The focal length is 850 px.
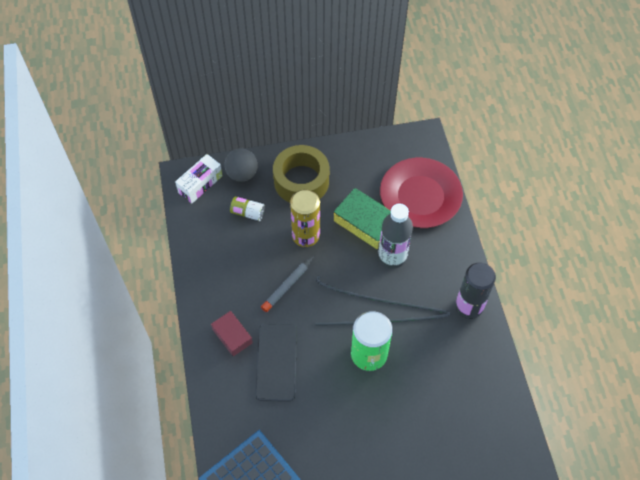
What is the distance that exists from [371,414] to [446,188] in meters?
0.496

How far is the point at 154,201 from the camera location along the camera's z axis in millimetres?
2804

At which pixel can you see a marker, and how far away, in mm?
(286, 285), 1600 mm

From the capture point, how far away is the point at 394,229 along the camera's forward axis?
4.993ft

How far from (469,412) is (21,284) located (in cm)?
78.7

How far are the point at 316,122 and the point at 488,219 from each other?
0.784m

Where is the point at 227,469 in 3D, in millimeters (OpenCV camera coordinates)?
(-157, 388, 1433)

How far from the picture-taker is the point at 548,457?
57.40 inches

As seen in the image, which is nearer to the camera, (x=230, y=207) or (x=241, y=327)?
(x=241, y=327)

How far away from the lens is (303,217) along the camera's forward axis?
1553 mm

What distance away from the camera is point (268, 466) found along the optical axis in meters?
1.436

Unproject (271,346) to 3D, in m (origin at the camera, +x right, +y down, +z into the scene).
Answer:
(-0.089, 0.195, 1.548)

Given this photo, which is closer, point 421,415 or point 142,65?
point 421,415

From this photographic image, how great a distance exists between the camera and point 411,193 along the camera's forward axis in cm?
171.4

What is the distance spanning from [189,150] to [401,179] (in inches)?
30.28

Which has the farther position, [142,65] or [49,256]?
[142,65]

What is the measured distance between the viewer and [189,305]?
1.596 metres

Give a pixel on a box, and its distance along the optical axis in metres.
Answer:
[199, 178], 1.684 metres

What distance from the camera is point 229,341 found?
153.2 centimetres
